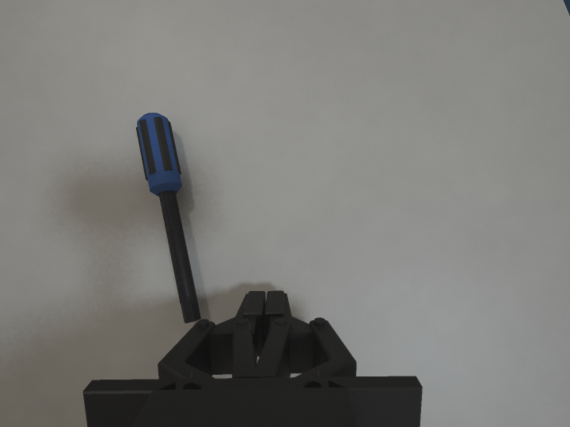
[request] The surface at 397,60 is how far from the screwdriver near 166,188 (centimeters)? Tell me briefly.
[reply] Around 15.5 centimetres, point to point.
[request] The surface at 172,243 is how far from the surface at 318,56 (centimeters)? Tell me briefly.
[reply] Around 14.0 centimetres, point to point.
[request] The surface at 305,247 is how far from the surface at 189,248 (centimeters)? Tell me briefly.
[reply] Around 6.4 centimetres, point to point.
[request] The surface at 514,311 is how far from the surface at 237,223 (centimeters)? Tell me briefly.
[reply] Around 15.4 centimetres, point to point.
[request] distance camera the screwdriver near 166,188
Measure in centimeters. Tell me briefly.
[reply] The depth is 18.5 centimetres.
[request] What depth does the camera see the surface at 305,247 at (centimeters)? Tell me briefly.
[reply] Close to 19.3 centimetres.
